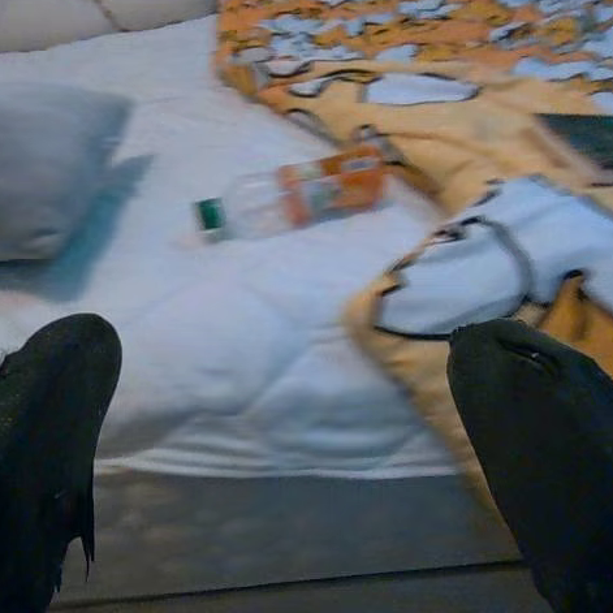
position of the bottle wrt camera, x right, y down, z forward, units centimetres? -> (5.6, -9.5, 47.4)
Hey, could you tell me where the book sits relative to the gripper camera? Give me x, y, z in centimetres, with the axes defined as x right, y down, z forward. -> (31.9, -13.5, 45.8)
